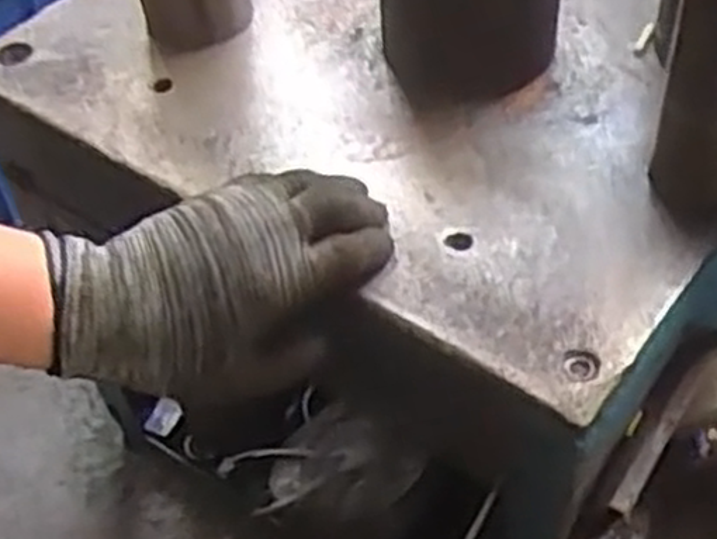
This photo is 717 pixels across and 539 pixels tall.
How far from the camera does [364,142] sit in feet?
2.13

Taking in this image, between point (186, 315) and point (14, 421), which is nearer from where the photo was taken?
point (186, 315)

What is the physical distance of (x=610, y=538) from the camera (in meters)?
0.67

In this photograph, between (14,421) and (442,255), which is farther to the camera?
(14,421)

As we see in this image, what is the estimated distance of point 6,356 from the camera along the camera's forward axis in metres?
0.53

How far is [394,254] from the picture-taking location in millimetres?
597

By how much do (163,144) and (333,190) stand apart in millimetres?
131

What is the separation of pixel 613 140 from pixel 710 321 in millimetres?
124

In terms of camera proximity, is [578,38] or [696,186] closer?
[696,186]

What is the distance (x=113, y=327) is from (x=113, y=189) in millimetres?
199

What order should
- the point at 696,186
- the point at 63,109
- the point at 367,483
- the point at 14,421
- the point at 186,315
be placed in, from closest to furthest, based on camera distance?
1. the point at 186,315
2. the point at 696,186
3. the point at 63,109
4. the point at 367,483
5. the point at 14,421

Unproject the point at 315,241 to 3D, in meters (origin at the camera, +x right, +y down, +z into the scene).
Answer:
(-0.021, -0.014, 0.553)

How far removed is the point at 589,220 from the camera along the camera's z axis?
60.7 centimetres

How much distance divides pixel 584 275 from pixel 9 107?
0.37 metres

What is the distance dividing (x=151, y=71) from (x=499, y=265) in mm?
271

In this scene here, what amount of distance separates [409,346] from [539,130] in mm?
171

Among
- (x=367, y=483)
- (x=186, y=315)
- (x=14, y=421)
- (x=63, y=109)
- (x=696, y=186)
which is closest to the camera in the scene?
(x=186, y=315)

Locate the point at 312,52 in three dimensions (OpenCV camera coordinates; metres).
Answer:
(-0.028, -0.141, 0.715)

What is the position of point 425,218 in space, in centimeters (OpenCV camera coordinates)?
(3.8, -2.9, 60.8)

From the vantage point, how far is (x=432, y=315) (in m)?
0.57

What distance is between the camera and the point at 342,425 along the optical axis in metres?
0.93

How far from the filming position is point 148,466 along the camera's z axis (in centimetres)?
102.4

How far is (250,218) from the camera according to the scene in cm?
54.8
